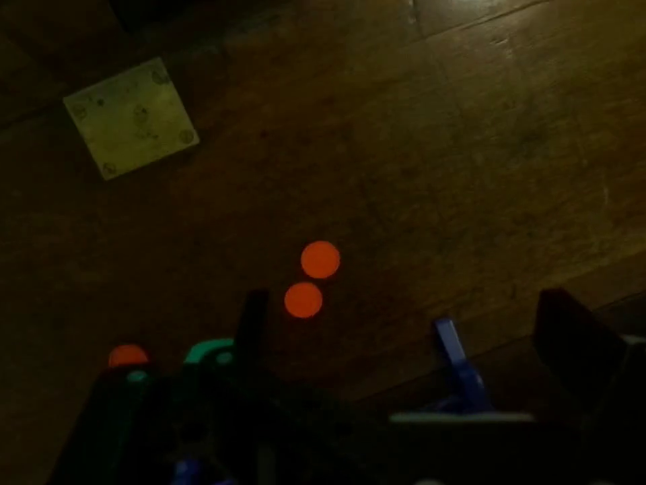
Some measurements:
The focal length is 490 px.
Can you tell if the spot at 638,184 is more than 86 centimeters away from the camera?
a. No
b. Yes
a
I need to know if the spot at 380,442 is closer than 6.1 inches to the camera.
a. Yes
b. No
a
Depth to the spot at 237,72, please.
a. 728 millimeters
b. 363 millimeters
b
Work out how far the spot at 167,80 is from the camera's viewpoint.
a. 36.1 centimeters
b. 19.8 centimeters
a
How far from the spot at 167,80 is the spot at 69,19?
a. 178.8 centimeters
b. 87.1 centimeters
b
